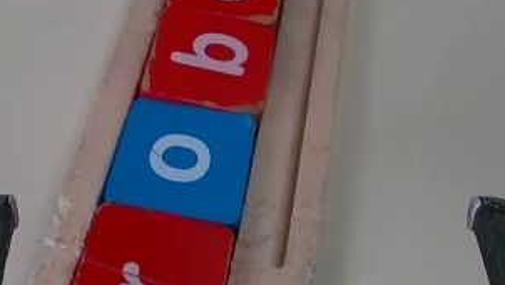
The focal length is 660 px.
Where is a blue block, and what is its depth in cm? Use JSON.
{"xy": [184, 158], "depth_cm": 15.8}
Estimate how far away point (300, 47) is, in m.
0.185
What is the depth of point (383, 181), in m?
0.166
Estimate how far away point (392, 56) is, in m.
0.188
